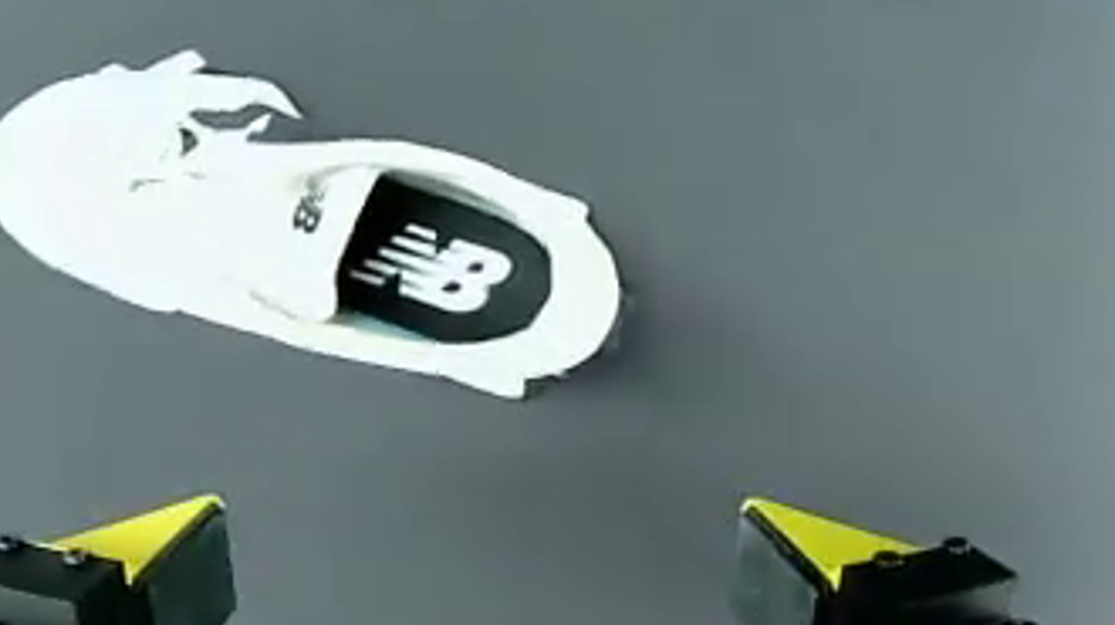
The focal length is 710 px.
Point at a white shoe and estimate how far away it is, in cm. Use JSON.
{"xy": [410, 258], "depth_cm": 28.4}
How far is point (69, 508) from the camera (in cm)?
31.8
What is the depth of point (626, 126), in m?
0.322
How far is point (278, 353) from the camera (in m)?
0.320
